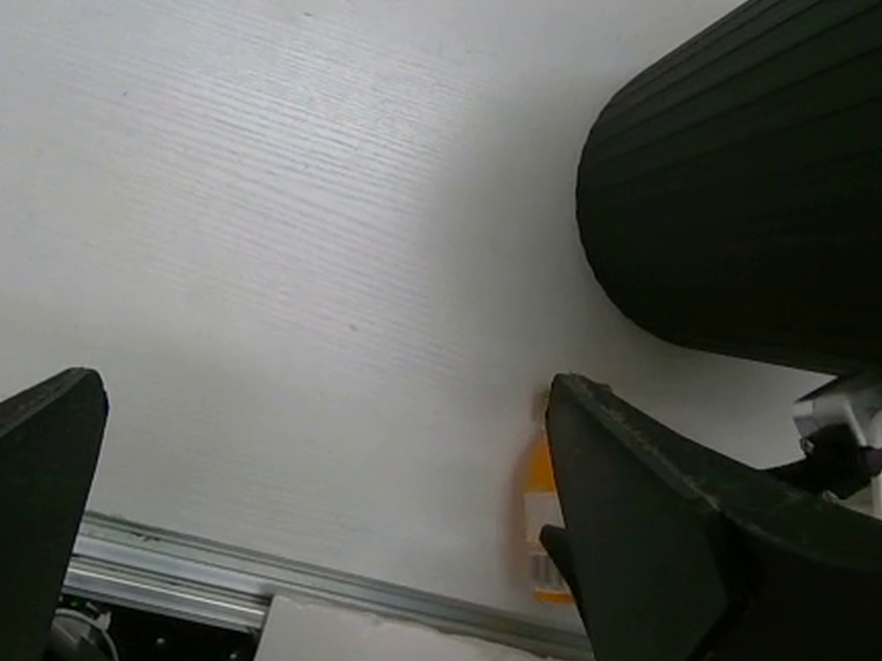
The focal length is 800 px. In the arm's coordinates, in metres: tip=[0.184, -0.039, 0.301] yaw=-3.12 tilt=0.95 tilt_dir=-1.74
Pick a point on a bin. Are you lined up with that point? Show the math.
Bin: pixel (795, 194)
Spot straight below the gripper: (207, 351)
Gap right in the image: about 0.191 m
Gap up in the image: about 0.059 m
Image right, in the arm's axes = (cos(yaw), sin(yaw)) = (cos(-3.12), sin(-3.12)) = (-1.000, -0.022)
Image up, in the arm's axes = (-sin(yaw), cos(yaw)) = (0.022, -1.000)
Move = gap right * image right + gap up * image up = 0.191 * (-1.000, -0.022) + 0.059 * (0.022, -1.000) = (-0.190, -0.063) m
Target = tip + move = (0.184, -0.039) + (-0.190, -0.063) = (-0.006, -0.102) m
Distance to move = sqrt((-0.190)^2 + (-0.063)^2) = 0.200 m
Lined up (within 0.02 m)? 0.200 >= 0.02, so no
